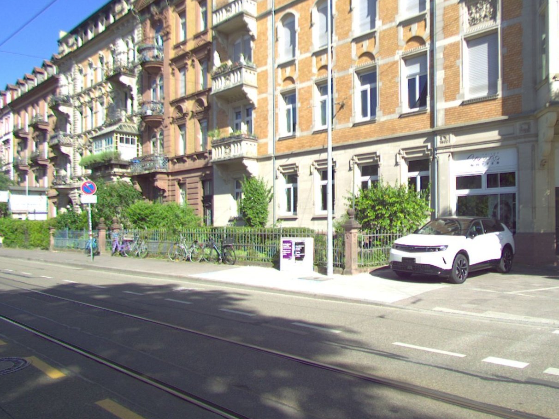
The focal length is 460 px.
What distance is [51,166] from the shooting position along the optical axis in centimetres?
4877

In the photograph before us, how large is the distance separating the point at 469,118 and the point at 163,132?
21940 millimetres

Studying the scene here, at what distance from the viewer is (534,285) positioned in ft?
31.8

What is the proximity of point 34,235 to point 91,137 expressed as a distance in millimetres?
11937

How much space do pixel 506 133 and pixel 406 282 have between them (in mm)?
8081

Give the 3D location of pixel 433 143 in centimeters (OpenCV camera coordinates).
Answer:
(601, -251, 1749)

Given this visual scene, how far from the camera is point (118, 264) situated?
1878cm

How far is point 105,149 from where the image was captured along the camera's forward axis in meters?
34.6

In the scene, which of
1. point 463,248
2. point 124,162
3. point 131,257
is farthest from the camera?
point 124,162

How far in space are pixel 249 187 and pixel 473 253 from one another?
559 inches

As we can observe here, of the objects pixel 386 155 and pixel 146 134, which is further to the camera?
pixel 146 134

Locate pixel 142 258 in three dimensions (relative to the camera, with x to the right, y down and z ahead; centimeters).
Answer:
(-590, 208, 2062)

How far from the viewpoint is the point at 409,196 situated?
15.1 m

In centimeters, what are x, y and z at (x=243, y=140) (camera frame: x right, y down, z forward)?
(-185, -353, 2469)

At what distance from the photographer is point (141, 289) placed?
11348 mm

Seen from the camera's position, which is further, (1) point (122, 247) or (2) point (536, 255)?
(1) point (122, 247)

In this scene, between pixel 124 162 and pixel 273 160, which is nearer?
pixel 273 160

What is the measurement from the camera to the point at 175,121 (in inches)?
1241

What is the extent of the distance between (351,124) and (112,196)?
50.6ft

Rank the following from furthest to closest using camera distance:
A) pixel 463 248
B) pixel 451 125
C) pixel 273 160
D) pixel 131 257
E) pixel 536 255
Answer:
pixel 273 160, pixel 131 257, pixel 451 125, pixel 536 255, pixel 463 248

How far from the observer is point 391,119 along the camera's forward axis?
18.9 meters

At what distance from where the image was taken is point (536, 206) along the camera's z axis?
14592 millimetres

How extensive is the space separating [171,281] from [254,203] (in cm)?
1045
